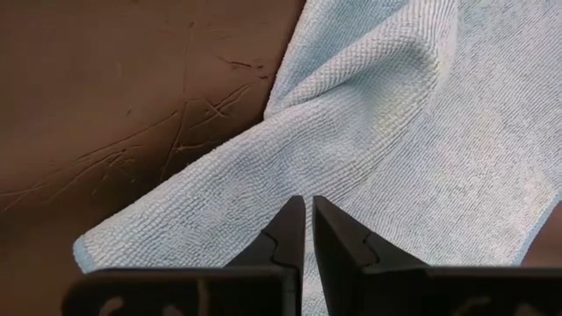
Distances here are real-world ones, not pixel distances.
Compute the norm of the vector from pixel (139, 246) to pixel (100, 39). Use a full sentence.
The 3D distance between pixel (139, 246) and pixel (100, 39) comes to 7.9 cm.
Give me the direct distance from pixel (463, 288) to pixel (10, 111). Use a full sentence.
The direct distance between pixel (463, 288) and pixel (10, 111) works out to 14.2 cm.
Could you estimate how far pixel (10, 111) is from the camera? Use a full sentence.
The distance between the lens and pixel (10, 111) is 10.2 cm.
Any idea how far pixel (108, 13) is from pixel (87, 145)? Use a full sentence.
From pixel (108, 13) to pixel (87, 145) it is 5.1 cm.
